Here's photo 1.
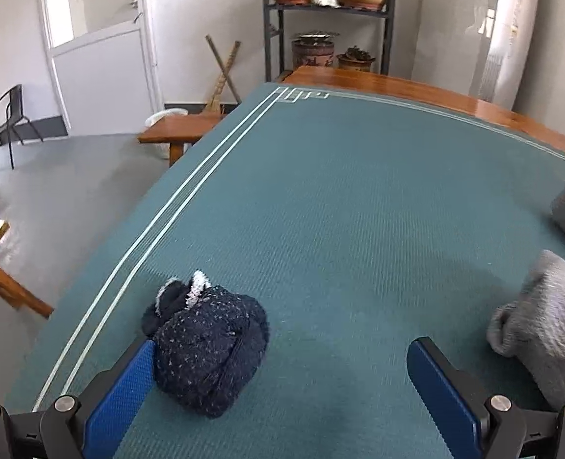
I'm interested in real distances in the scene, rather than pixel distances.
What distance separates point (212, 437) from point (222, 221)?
about 144 mm
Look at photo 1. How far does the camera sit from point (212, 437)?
about 106 mm
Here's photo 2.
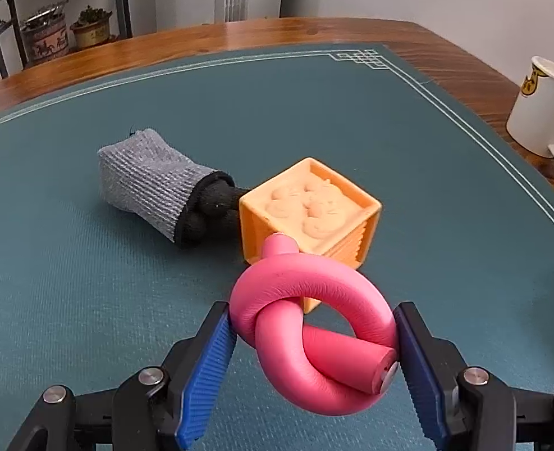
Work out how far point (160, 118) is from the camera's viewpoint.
about 326 mm
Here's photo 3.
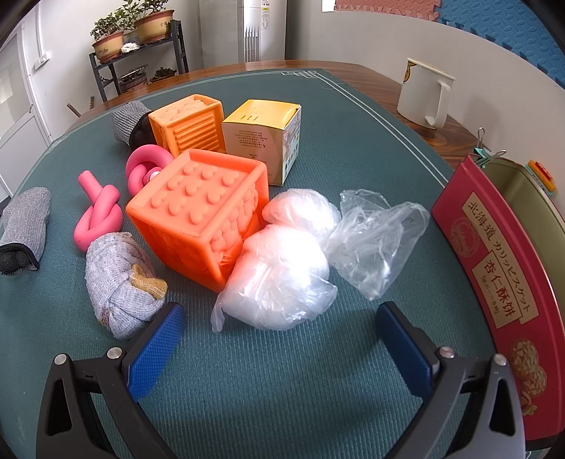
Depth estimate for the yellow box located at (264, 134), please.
about 135 mm
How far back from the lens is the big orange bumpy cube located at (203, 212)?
about 87 mm
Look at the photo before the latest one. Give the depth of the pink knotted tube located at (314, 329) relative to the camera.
about 108 mm
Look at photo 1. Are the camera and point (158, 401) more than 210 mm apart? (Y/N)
N
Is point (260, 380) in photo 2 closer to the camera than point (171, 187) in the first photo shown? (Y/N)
Y
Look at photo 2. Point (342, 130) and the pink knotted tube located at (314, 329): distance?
about 247 mm
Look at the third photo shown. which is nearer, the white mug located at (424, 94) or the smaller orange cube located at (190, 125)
the smaller orange cube
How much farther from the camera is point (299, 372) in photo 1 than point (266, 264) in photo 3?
39 mm
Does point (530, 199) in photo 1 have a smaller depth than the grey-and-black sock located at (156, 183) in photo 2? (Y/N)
N
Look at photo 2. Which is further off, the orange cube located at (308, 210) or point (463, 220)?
point (463, 220)
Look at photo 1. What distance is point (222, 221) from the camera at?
about 212 mm
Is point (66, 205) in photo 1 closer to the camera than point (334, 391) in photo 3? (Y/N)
N
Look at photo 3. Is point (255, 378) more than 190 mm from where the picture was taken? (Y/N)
N
